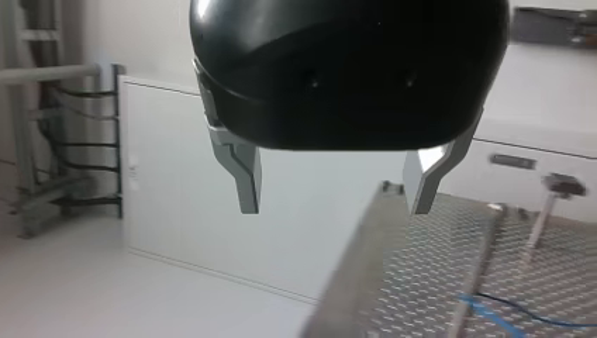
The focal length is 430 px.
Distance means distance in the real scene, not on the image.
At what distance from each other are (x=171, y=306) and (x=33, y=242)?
28.33 inches

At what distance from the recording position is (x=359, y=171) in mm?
1330

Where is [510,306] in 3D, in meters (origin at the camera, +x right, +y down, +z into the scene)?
(0.231, 0.138, 0.479)

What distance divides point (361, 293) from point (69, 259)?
5.038 feet

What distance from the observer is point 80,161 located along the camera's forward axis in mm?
1913

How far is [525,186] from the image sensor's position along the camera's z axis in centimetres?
118.0

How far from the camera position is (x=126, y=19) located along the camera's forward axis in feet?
5.597

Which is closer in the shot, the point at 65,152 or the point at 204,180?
the point at 204,180

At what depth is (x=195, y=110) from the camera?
4.762ft

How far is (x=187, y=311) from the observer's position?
1.449 metres

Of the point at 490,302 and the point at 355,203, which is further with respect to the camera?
the point at 355,203

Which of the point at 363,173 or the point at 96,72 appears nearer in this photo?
the point at 363,173

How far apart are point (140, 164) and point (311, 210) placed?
68.0 cm

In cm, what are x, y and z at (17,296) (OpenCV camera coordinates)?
(-94.8, 37.9, 142.0)

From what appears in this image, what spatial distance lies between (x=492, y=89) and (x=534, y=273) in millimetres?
964

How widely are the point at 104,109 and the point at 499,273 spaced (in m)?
1.726

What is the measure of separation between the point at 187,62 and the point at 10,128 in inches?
29.07

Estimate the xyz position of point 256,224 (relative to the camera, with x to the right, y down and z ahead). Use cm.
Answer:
(-16.5, 15.0, 151.5)

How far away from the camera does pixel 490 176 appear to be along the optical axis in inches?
47.33

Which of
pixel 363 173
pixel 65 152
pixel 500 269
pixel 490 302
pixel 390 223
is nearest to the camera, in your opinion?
pixel 490 302

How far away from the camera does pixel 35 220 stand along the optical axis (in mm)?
1791

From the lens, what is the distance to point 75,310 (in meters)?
1.392

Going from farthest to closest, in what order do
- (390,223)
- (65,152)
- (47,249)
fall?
1. (65,152)
2. (47,249)
3. (390,223)
